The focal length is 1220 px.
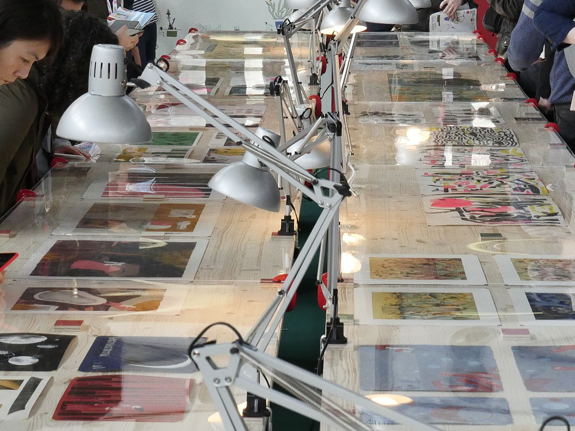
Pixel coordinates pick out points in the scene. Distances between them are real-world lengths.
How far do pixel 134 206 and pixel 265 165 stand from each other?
1.70 m

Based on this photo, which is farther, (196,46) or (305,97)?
(196,46)

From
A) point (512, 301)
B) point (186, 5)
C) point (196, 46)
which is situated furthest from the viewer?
point (186, 5)

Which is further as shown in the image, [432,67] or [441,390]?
[432,67]

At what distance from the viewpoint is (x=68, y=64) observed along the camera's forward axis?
12.6ft

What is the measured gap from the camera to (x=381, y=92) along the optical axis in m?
5.49

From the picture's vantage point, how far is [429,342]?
253 centimetres

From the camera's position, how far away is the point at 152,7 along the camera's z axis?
7543 mm

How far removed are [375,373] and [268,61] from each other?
14.6 ft

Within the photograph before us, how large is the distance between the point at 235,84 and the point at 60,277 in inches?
117

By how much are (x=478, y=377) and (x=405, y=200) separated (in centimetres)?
135

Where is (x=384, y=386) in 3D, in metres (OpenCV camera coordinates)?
(0.18, 0.32, 2.31)

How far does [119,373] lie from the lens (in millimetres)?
2408

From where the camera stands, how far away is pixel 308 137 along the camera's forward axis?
252cm

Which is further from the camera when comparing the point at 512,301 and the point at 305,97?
the point at 305,97

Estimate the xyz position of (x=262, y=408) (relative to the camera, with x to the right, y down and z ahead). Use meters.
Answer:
(-0.04, 0.33, 2.13)

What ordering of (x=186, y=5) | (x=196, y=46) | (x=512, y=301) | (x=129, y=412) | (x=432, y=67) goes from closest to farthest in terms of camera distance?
(x=129, y=412)
(x=512, y=301)
(x=432, y=67)
(x=196, y=46)
(x=186, y=5)

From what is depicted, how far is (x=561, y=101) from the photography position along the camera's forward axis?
488 cm

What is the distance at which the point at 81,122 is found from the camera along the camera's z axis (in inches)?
77.8

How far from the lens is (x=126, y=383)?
2.36 m

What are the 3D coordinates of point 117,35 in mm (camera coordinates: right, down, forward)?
(-625, -664, 4505)

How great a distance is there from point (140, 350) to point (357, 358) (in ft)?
1.47

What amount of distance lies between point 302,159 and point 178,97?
64 centimetres
